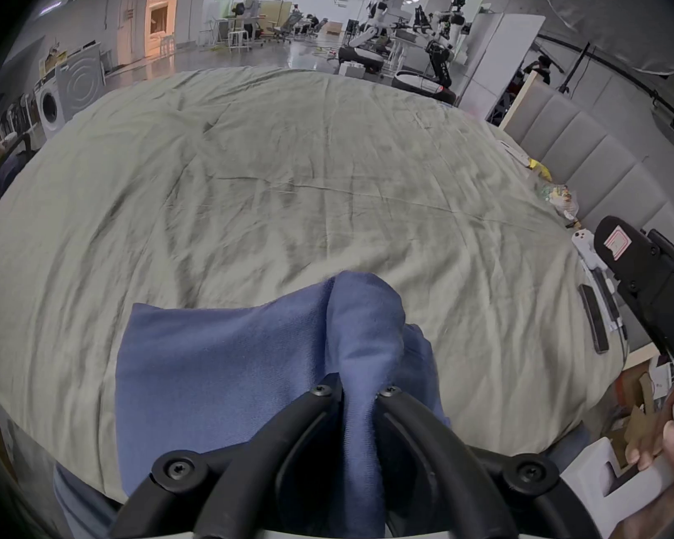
(1) Find which of the spot at pixel column 436, row 137 and the spot at pixel column 532, row 232 lies farther from the camera.
Solution: spot at pixel column 436, row 137
(2) Of the spot at pixel column 390, row 420 and the spot at pixel column 423, row 181, which one is farther from the camera?
Solution: spot at pixel column 423, row 181
(3) Which is at less depth: the spot at pixel column 402, row 246 or the spot at pixel column 285, row 443?
Solution: spot at pixel column 285, row 443
(4) What's the z-distance of the spot at pixel column 452, row 228 from the camera (cm)?
Solution: 31.8
(5) how far apart the spot at pixel column 390, row 420 and the spot at pixel column 285, row 443
Give it in cm.
Solution: 3.7
